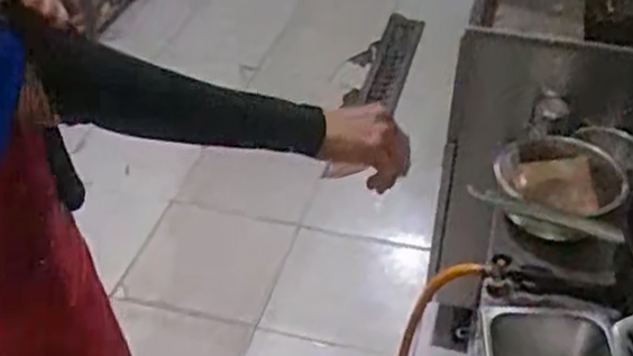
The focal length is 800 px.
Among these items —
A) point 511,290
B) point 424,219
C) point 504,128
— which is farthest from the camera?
point 424,219

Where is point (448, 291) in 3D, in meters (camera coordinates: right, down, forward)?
(0.323, 0.278, 1.939)

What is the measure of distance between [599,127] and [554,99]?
106 millimetres

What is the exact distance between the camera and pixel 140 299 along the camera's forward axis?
269.4 cm

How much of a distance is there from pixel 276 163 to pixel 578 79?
1.168 meters

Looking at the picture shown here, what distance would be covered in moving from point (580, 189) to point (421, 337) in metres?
0.791

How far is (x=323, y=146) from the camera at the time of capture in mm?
813

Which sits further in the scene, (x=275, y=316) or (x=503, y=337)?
(x=275, y=316)

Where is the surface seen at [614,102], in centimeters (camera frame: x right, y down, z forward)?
(57.7, -14.6, 152.9)

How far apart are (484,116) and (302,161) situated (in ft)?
3.090

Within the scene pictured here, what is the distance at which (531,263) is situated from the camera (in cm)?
121.8

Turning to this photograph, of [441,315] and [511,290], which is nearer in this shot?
[511,290]

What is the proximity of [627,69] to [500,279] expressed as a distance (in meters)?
0.548

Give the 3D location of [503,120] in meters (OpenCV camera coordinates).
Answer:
(0.384, -0.118, 1.630)

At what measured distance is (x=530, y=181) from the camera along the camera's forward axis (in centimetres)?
138.7

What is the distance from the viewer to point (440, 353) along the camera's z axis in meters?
2.101

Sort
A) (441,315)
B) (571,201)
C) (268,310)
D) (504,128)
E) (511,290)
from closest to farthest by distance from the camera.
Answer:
1. (511,290)
2. (571,201)
3. (504,128)
4. (441,315)
5. (268,310)

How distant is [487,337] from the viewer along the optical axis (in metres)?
1.093

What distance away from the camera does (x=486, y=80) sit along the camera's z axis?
152.6 centimetres

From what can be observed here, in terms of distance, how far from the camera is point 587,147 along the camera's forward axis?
146.1cm

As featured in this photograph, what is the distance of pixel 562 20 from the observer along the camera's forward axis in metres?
1.628

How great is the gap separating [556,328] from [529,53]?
592mm

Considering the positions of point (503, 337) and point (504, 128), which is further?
point (504, 128)
